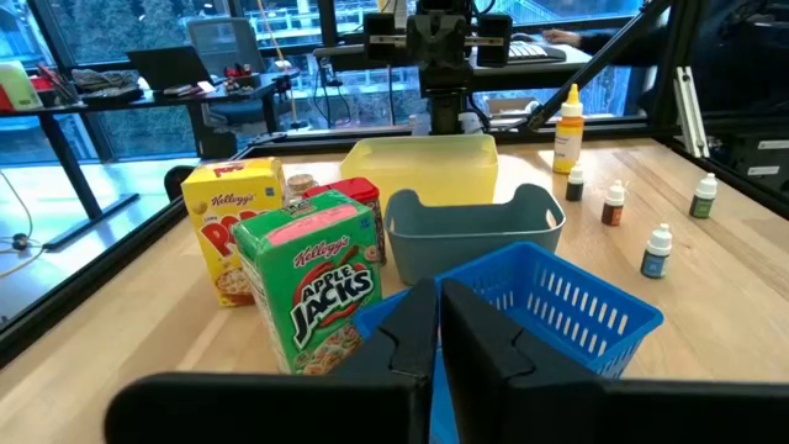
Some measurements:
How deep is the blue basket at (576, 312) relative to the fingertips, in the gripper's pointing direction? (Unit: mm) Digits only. 144
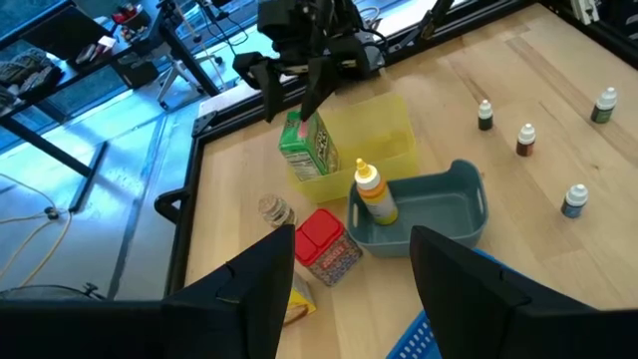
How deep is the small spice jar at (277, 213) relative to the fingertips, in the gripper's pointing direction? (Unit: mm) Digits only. 326
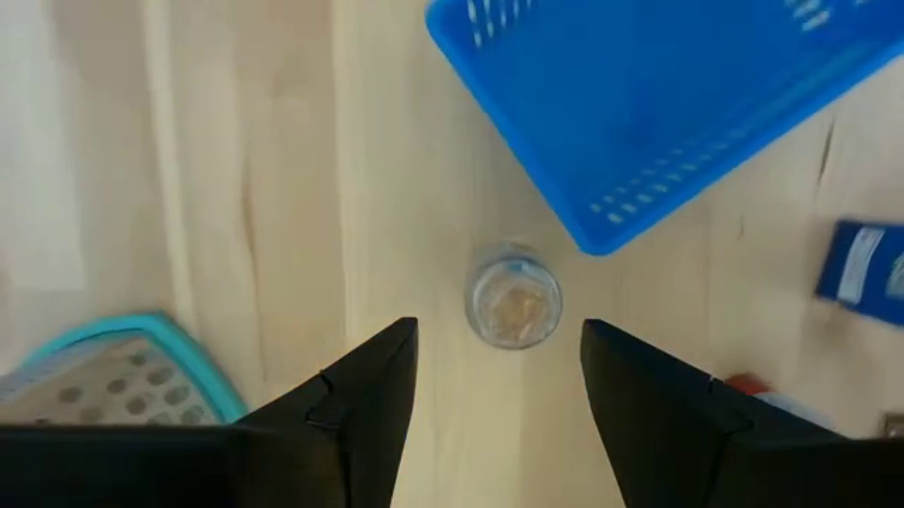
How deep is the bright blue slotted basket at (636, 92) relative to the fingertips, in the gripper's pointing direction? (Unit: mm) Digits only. 136
